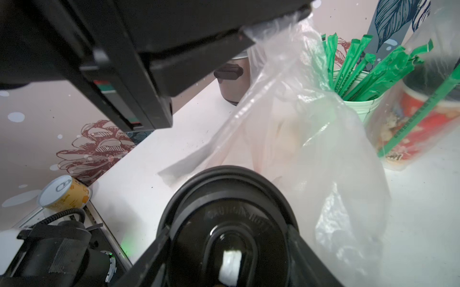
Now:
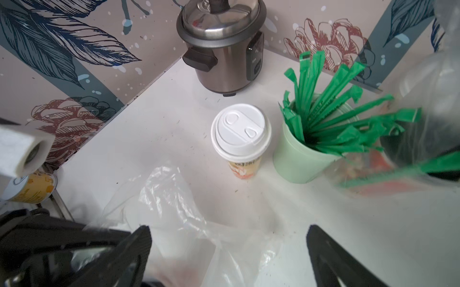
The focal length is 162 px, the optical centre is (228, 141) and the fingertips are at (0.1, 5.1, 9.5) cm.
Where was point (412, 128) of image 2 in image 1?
[430, 58]
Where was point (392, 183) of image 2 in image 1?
[432, 118]
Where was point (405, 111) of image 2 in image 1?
[417, 49]
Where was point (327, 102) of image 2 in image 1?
[347, 75]
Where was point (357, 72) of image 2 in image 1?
[366, 44]
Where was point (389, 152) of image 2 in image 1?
[417, 87]
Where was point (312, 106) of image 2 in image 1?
[334, 83]
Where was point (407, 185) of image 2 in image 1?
[446, 114]
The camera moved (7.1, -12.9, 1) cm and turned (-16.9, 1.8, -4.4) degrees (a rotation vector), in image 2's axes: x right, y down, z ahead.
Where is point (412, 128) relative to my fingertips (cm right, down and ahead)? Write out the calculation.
In image 1: (430, 58)
Lens distortion: small
Without the rotation = (430, 58) rotated by (16.9, -1.8, 4.4) degrees = (466, 11)
Shift in y = 11 − 128 = -117 px
Pixels from centre = 11 − 141 = -130 px
Depth = (focal length × move down − pixels from centre × move ahead) ÷ shift = (162 × (-12.9) − (-130) × 1) ÷ (-117) = (-2089.8 − (-130)) ÷ (-117) = -1959.8 ÷ (-117) = 16.8 cm
Right of the camera = (x − centre x) × depth ÷ focal length = (412 − 228) × 16.8 ÷ 162 = 19.1 cm
Down from the camera = (y − centre y) × depth ÷ focal length = (128 − 141) × 16.8 ÷ 162 = -1.3 cm
Offset = (right, down, depth) − fingertips = (19.1, -1.3, 16.8) − (0.1, 5.1, 9.5) = (19.0, -6.4, 7.3) cm
Between the fingers? no
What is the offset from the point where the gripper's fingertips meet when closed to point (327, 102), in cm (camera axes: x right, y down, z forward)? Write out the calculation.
In image 1: (347, 75)
Lens distortion: small
Without the rotation = (347, 75) rotated by (16.9, -1.8, 4.4) degrees = (367, 24)
Shift in y = 24 − 102 = -78 px
Pixels from centre = 24 − 141 = -117 px
Depth = (focal length × move down − pixels from centre × move ahead) ÷ shift = (162 × (-12.9) − (-117) × 1) ÷ (-78) = (-2089.8 − (-117)) ÷ (-78) = -1972.8 ÷ (-78) = 25.3 cm
Right of the camera ≈ 15.5 cm
Down from the camera ≈ -5.7 cm
Offset = (right, down, depth) − fingertips = (15.5, -5.7, 25.3) − (0.1, 5.1, 9.5) = (15.4, -10.8, 15.8) cm
Between the fingers? no
